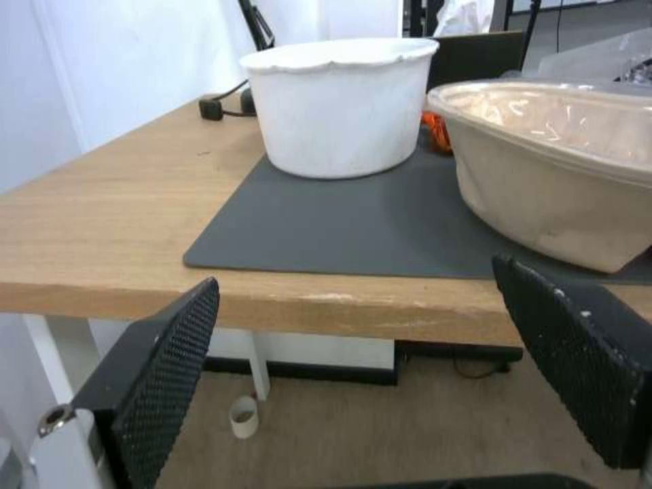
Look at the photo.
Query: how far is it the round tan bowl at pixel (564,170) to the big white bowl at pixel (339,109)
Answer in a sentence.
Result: The estimated distance from the big white bowl at pixel (339,109) to the round tan bowl at pixel (564,170) is 18.7 cm.
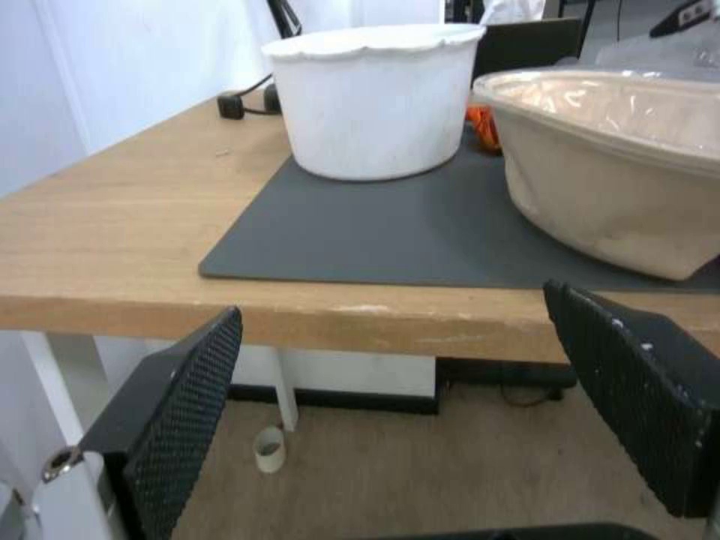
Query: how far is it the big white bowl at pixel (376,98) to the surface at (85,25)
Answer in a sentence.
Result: The estimated distance from the surface at (85,25) to the big white bowl at pixel (376,98) is 88.0 cm.
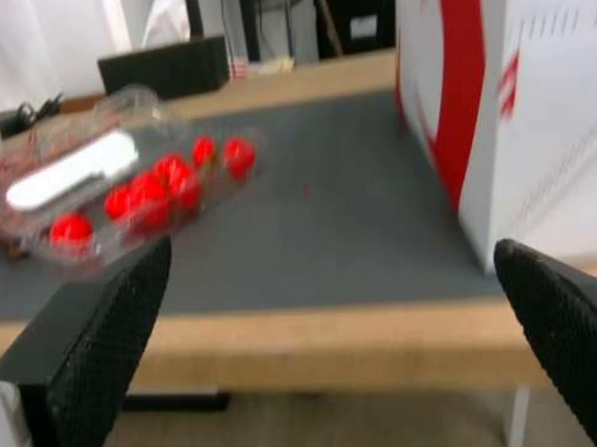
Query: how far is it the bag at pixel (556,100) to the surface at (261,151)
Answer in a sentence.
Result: The estimated distance from the surface at (261,151) to the bag at pixel (556,100) is 26.1 cm.
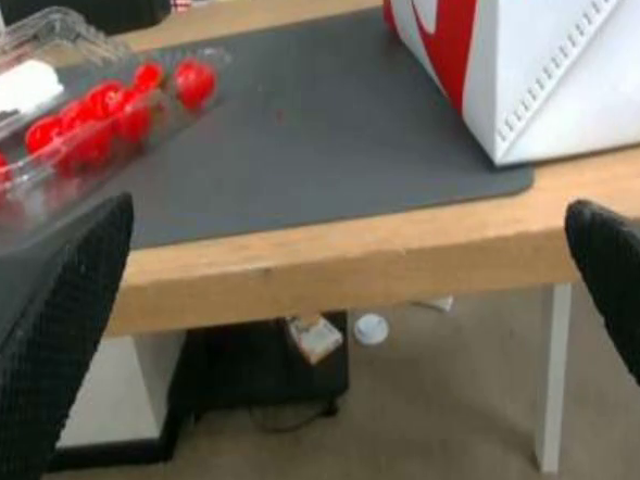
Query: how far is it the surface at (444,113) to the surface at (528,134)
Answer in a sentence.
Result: The estimated distance from the surface at (528,134) to the surface at (444,113) is 8.1 cm.
